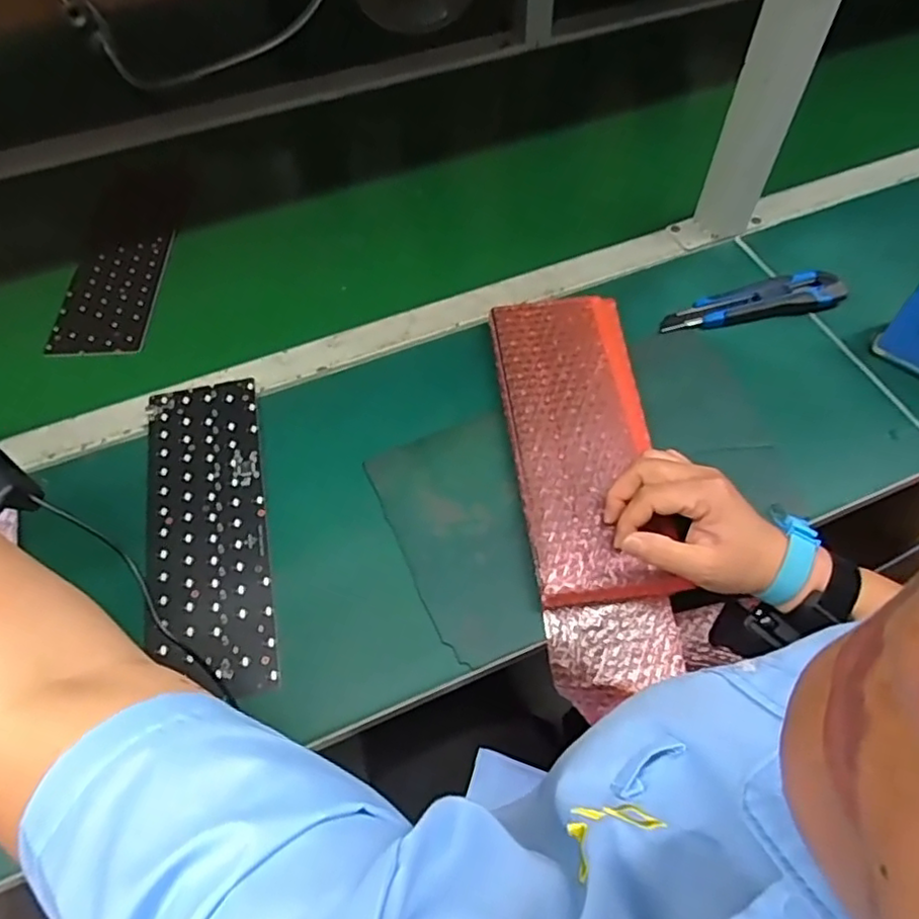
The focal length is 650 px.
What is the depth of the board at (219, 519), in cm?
51.9
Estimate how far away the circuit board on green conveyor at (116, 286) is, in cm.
67.0
